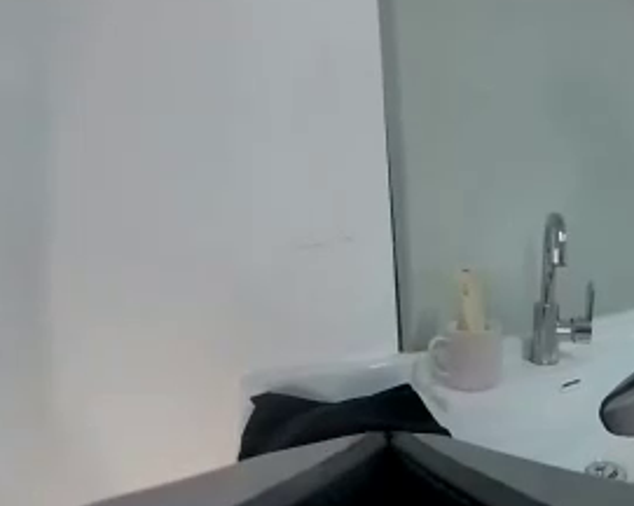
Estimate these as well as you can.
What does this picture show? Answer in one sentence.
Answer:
It shows a white bathroom-style sink with a chrome faucet, a pale mug holding something light yellow, and a dark cloth at the edge, seen from a gripper's camera.
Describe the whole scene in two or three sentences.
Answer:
A plain white wall fills the left side, and a grey-green surface stands behind a white sink on the right. A chrome faucet and a pale pinkish mug with a light yellow item in it sit on the sink's ledge, while a black cloth is draped at its left end. Parts of a grey and black gripper show along the bottom and right edges.
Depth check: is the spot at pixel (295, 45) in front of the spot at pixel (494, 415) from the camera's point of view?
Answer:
no
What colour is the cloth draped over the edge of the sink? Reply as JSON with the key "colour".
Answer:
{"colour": "black"}
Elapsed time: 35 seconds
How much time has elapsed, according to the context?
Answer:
The elapsed time is 35 seconds.
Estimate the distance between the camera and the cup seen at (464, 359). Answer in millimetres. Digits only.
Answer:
466
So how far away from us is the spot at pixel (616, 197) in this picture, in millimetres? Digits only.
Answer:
735
